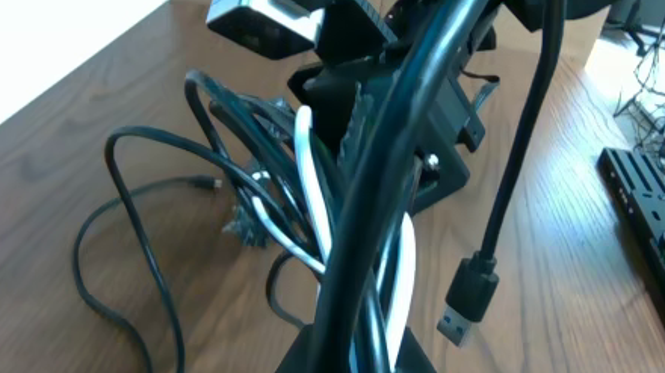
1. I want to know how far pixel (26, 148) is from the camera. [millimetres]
564
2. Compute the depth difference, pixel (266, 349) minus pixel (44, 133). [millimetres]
-202
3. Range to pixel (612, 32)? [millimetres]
3578
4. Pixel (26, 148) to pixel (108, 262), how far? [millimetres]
217
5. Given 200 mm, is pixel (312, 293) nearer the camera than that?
no
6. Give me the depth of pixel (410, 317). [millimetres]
417
